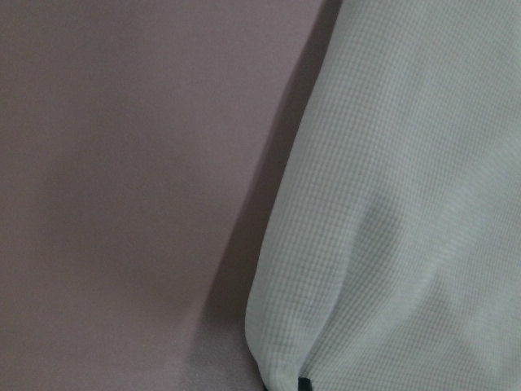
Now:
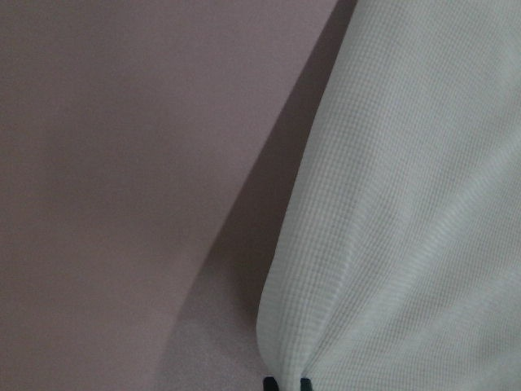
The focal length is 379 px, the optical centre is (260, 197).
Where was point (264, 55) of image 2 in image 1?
[201, 29]
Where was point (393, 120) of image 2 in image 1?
[355, 106]
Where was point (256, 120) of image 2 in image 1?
[192, 106]
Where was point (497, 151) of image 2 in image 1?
[480, 144]
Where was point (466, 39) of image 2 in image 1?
[442, 15]
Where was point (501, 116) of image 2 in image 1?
[484, 105]
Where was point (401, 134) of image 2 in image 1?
[365, 123]
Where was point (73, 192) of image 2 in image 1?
out of view
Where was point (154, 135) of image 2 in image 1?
[64, 122]
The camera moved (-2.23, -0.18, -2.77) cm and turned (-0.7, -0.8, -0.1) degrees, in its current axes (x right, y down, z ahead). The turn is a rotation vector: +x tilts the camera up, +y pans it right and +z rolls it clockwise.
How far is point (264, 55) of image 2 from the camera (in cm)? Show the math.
In image 1: (201, 29)
Lens distortion: small
Without the rotation = (201, 29) rotated by (0.7, 0.8, 0.1) degrees = (206, 24)
Parallax in x = 206 - 264 = -58 px
Pixels from centre = 206 - 260 = -54 px
Depth = (focal length × move right - pixels from centre × move ahead) / parallax = (379 × (-2.23) - (-54) × (-2.77)) / (-58) = (-845.17 - 149.58) / (-58) = -994.75 / (-58) = 17.2 cm
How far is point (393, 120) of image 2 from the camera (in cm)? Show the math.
In image 1: (355, 106)
Lens distortion: small
Without the rotation = (355, 106) rotated by (0.7, 0.8, 0.1) degrees = (361, 101)
Parallax in x = 361 - 393 = -32 px
Pixels from centre = 361 - 260 = 101 px
Depth = (focal length × move right - pixels from centre × move ahead) / parallax = (379 × (-2.23) - 101 × (-2.77)) / (-32) = (-845.17 - (-279.77)) / (-32) = -565.4 / (-32) = 17.7 cm
